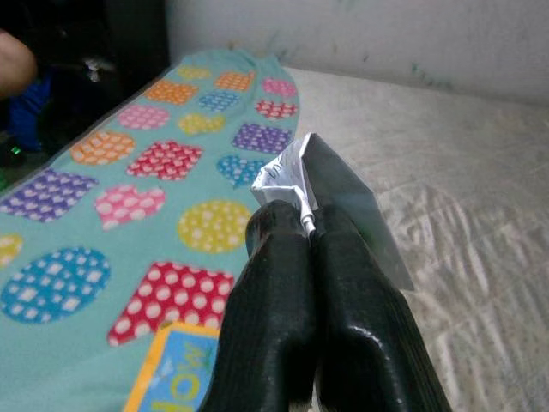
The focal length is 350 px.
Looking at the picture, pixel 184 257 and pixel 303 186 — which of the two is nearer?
pixel 303 186

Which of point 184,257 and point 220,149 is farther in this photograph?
point 220,149

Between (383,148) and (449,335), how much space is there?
519mm

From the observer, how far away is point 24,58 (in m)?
0.88

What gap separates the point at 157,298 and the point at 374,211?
1.438 feet

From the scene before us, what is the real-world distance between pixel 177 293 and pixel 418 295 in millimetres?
359

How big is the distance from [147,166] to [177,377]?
460 millimetres

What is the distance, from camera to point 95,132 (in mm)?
817

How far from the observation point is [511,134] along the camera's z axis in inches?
40.66

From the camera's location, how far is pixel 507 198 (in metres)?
0.76

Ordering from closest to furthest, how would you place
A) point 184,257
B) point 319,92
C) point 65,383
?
point 65,383
point 184,257
point 319,92

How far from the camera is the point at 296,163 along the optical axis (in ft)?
0.37

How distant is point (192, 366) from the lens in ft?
1.35

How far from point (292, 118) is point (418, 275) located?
581 mm

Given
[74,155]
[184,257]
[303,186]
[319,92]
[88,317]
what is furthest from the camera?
[319,92]

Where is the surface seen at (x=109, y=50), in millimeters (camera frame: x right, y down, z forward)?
(-527, -486, 1104)

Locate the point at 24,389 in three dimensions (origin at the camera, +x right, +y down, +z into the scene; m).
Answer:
(-0.269, 0.200, 0.375)

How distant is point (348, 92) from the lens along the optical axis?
118.5 cm

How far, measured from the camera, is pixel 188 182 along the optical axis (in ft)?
2.30

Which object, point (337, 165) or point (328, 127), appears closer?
point (337, 165)

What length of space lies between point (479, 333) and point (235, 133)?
0.66m

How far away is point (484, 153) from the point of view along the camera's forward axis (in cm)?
92.0

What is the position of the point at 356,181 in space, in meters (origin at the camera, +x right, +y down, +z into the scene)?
(0.028, -0.007, 0.121)
